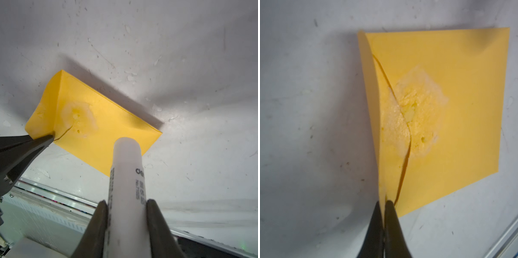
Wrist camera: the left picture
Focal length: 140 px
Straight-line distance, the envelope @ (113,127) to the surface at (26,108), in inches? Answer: My estimate is 5.0 inches.
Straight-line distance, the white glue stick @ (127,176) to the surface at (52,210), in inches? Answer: My estimate is 13.1 inches.
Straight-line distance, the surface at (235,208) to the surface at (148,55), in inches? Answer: My estimate is 7.4 inches.
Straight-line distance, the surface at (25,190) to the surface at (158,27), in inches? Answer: My estimate is 15.9 inches.
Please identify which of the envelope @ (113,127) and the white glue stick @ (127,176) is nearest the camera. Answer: The white glue stick sits closer.
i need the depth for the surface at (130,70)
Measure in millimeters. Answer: I'd estimate 129 millimeters.
